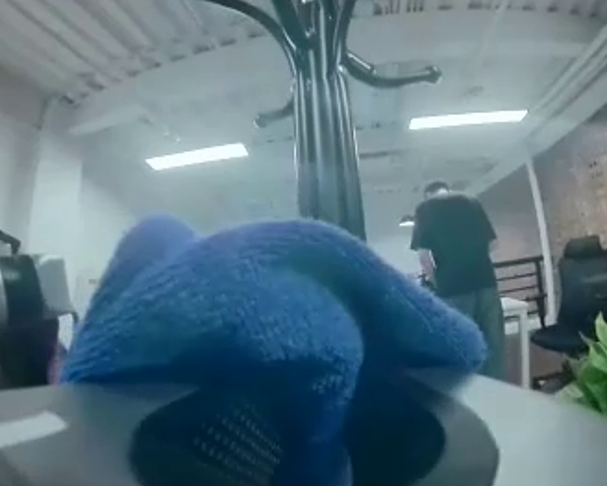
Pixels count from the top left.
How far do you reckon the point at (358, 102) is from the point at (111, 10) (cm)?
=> 254.4
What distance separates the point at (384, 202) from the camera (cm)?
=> 487.9
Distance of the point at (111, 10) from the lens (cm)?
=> 140.4
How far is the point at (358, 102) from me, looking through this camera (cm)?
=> 291.8
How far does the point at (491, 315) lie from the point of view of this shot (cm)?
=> 138.6
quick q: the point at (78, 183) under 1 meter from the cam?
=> No
